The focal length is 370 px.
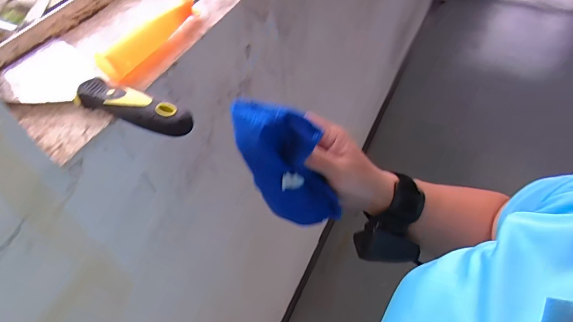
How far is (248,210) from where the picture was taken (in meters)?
0.545

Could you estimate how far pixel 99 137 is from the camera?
1.015 feet

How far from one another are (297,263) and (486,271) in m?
0.362

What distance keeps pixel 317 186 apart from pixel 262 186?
2.13 inches

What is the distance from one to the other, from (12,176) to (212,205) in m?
0.279

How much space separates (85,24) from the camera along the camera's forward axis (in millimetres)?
407

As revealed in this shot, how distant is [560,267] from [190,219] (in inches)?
15.49

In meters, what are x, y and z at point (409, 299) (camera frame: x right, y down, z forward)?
(0.095, 0.107, 0.285)

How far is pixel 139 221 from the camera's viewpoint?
0.407 meters

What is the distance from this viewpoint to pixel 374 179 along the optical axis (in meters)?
0.372

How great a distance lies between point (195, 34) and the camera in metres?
0.393

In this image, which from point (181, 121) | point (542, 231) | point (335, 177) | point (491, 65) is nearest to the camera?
point (542, 231)

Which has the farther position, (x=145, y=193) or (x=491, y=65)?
(x=491, y=65)

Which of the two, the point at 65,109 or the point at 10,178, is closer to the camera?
the point at 10,178

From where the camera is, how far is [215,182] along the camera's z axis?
0.504m

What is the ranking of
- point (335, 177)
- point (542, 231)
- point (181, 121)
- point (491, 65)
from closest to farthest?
point (542, 231) → point (181, 121) → point (335, 177) → point (491, 65)

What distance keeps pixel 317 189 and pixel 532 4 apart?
2645 millimetres

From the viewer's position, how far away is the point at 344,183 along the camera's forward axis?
367 mm

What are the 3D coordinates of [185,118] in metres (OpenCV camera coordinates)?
(-0.082, -0.034, 0.301)

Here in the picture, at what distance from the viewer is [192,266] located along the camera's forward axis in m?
0.507

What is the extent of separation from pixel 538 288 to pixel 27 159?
13.29 inches

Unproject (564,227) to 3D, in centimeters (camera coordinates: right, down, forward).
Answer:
(17.5, 4.2, 23.3)
